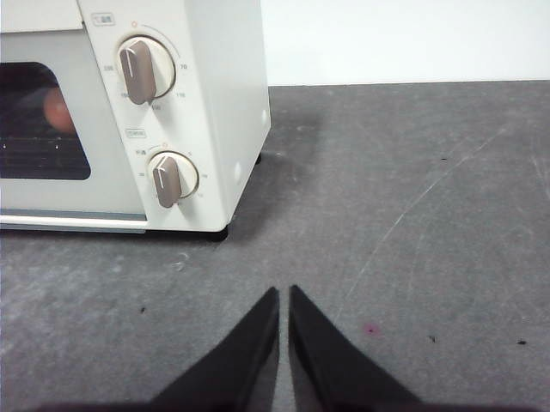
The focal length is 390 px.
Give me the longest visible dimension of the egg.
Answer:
2.7 cm.
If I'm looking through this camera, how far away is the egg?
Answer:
26.3 cm.
